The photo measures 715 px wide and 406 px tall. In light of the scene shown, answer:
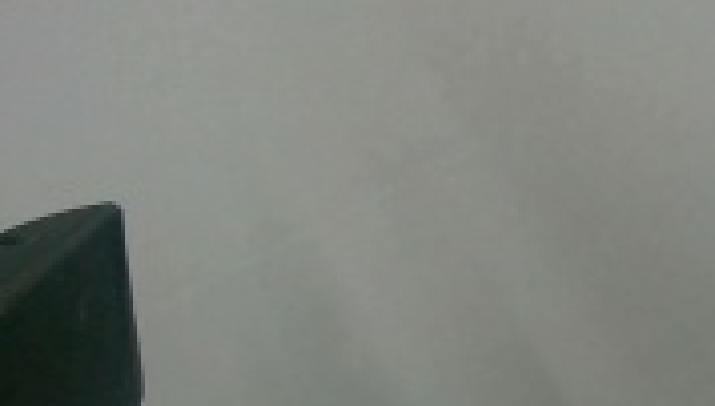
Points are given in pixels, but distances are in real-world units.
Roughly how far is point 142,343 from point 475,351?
0.06 metres

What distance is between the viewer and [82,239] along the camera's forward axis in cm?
8.4

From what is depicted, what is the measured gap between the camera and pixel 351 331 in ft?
0.52

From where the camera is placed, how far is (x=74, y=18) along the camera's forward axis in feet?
0.64

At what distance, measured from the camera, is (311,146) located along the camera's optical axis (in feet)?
0.58

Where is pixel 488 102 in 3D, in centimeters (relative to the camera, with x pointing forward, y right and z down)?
(17.7, 2.7, -2.1)

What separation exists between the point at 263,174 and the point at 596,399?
76 millimetres

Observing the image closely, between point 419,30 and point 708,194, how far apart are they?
7.0 cm

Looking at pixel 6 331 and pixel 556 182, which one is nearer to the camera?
pixel 6 331

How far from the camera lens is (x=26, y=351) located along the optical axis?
0.07 metres

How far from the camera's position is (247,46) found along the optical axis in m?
0.19

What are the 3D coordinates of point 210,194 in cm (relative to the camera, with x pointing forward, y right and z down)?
(17.3, -2.7, -0.2)

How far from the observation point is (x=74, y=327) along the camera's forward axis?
3.25 inches

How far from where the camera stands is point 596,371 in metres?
0.15

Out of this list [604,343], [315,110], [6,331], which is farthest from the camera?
[315,110]

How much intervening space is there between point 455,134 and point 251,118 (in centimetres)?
4.1

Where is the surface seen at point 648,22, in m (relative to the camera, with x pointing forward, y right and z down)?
(0.183, 0.064, -0.040)

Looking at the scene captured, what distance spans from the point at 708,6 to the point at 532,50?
0.04 m

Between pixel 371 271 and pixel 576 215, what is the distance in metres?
0.04

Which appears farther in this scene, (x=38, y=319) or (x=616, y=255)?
(x=616, y=255)

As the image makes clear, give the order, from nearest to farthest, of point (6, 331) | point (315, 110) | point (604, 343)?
point (6, 331) < point (604, 343) < point (315, 110)

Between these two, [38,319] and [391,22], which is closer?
[38,319]

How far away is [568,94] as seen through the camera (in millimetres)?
176
